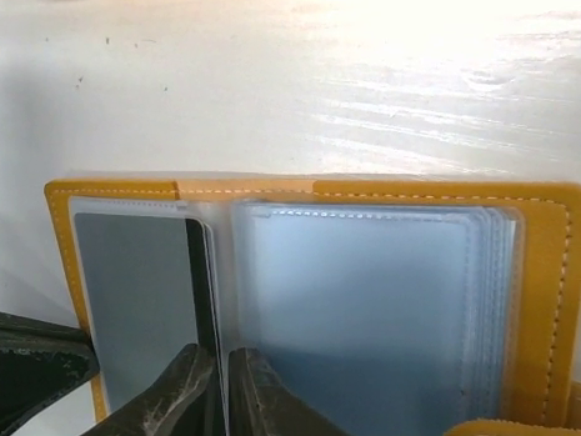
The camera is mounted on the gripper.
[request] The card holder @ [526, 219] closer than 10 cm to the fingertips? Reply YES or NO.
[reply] YES.
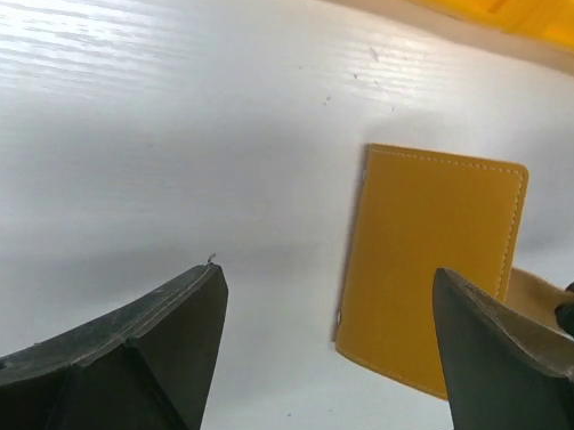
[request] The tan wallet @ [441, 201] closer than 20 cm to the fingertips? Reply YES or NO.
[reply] YES.
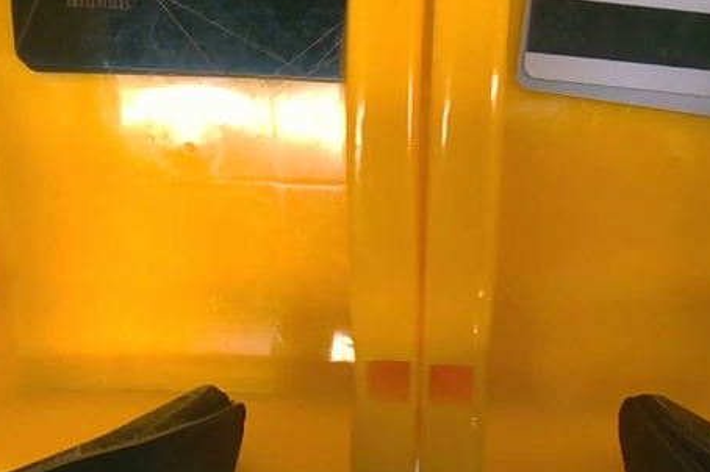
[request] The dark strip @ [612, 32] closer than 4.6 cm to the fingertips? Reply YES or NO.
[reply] NO.
